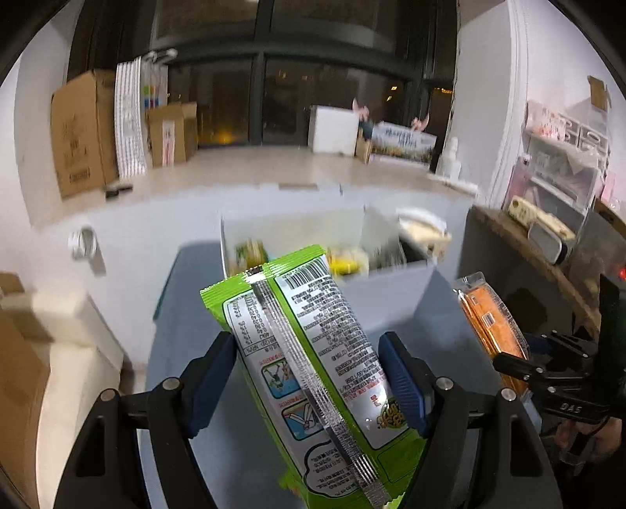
Looking at this photo, what's the depth of the green packet at 313,364 in cm?
Answer: 10.2 cm
Depth-wise, the point at 199,283 or the point at 357,309: which comes first?
Answer: the point at 357,309
how far the green packet at 313,364 from the point at 459,90
In cm, please.
Answer: 104.9 cm
In terms of depth, which comes first from the camera: the point at 459,90 or the point at 269,68?
Answer: the point at 459,90
Looking at this photo, what's the depth of the point at 434,187 in cm?
Answer: 64.1 cm
Please compare the point at 178,220 and the point at 368,139 and say which is nearer to the camera.
Answer: the point at 178,220
What's the 3D distance the point at 434,187 to the point at 357,309 in cm?
Answer: 56.0 cm
